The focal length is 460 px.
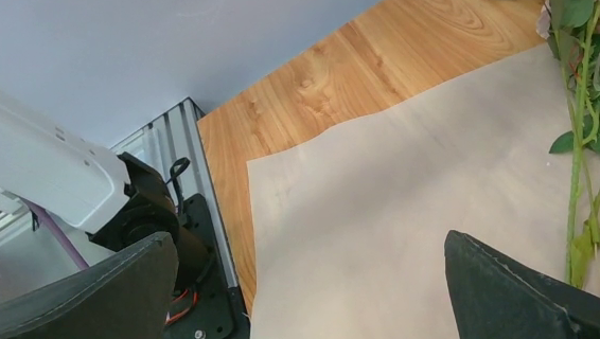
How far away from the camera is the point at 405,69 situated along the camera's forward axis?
0.541m

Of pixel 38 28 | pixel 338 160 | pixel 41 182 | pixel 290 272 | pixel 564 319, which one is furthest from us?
pixel 38 28

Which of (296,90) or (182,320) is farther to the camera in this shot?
(296,90)

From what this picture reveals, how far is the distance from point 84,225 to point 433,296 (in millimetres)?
295

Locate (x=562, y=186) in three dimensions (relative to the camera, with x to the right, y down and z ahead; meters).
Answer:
(0.221, 0.015, 0.375)

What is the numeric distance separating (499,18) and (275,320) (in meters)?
0.414

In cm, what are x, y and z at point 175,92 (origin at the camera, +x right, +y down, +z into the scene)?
(-19.1, -11.8, 71.1)

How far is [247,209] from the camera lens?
20.76 inches

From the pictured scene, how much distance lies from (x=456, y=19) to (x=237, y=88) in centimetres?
34.6

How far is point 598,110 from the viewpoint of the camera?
0.374 m

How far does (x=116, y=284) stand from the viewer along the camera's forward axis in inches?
4.13

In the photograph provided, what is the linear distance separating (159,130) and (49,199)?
357mm

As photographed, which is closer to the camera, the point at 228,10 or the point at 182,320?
the point at 182,320

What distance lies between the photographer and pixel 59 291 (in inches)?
3.71

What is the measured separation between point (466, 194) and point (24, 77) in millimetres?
586

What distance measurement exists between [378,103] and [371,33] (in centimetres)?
13.3

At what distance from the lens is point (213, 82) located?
0.718 metres

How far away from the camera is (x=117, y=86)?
675 millimetres

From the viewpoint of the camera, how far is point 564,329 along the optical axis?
76 mm

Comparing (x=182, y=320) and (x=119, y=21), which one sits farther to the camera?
(x=119, y=21)

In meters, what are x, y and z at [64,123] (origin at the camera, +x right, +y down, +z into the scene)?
(-0.350, -0.068, 0.685)

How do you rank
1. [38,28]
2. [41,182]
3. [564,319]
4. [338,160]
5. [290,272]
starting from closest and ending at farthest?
[564,319] → [41,182] → [290,272] → [338,160] → [38,28]

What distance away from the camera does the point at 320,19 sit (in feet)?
2.282
